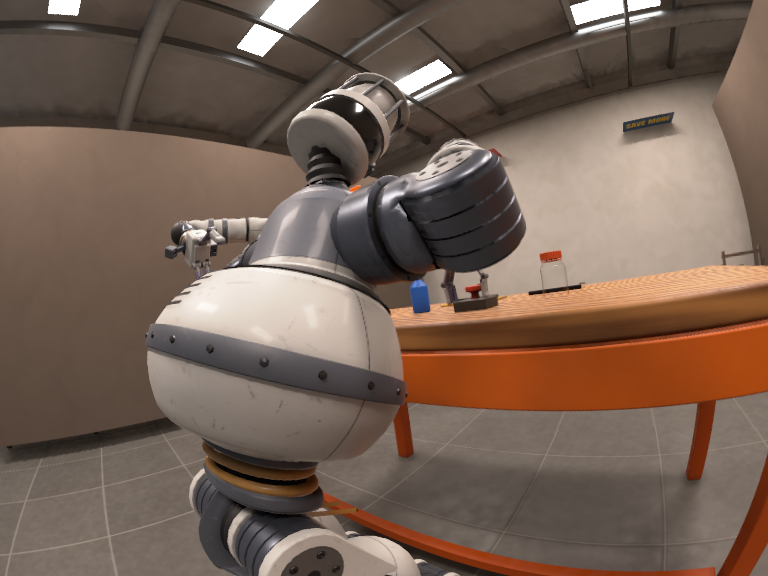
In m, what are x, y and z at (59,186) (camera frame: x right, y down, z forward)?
(-2.676, -0.837, 1.547)

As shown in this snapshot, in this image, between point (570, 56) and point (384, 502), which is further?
point (570, 56)

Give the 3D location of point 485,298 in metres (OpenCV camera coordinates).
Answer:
(0.245, 0.025, 0.742)

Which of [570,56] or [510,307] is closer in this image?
[510,307]

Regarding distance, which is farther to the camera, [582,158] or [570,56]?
[582,158]

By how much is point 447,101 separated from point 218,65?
3.587 meters

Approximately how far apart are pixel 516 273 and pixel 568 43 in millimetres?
3642

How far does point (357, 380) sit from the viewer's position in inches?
9.10

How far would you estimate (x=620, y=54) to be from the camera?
9.631 ft

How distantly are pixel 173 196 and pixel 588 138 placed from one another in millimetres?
5611

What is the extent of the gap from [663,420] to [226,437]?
2046 mm

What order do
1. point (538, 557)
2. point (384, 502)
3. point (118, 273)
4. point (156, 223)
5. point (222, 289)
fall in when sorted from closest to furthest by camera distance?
point (222, 289), point (538, 557), point (384, 502), point (118, 273), point (156, 223)

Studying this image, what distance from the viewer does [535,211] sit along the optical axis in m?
4.687

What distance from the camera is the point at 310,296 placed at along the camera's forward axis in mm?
253

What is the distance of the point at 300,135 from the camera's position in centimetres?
43.9

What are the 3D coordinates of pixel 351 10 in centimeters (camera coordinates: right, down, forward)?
(-35.1, -299.7, 251.2)

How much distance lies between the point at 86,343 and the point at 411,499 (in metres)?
2.555

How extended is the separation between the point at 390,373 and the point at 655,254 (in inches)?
202.27

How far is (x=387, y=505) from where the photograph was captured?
1179 millimetres

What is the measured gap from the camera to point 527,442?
4.942 ft

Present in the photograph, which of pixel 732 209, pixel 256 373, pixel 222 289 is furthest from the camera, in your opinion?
pixel 732 209

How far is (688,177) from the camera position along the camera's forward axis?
116.32 inches

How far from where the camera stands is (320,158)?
17.07 inches
